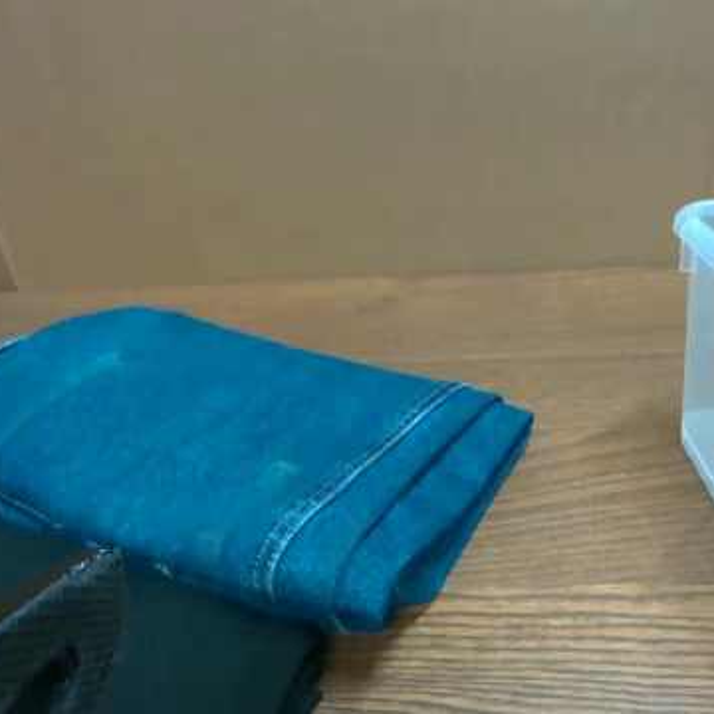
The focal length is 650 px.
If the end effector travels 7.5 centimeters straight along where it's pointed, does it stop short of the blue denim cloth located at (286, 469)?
Yep
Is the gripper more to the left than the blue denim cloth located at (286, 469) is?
Nope
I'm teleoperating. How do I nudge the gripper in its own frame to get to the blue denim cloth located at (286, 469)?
Left 6.8 centimeters, down 10.8 centimeters, forward 17.8 centimeters
